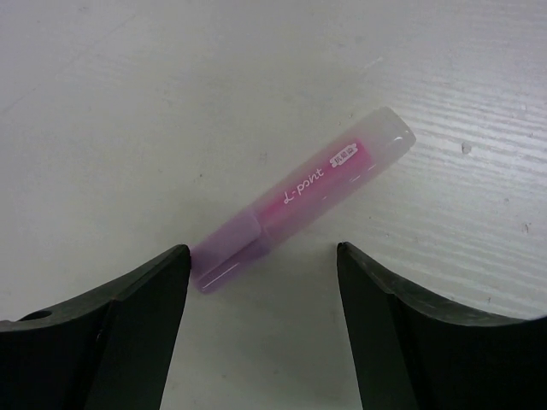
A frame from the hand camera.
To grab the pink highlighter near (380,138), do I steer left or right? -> Right
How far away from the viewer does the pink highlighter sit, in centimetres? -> 15.0 centimeters
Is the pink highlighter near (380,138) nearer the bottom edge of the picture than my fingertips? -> No
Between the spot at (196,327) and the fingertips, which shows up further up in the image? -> The fingertips
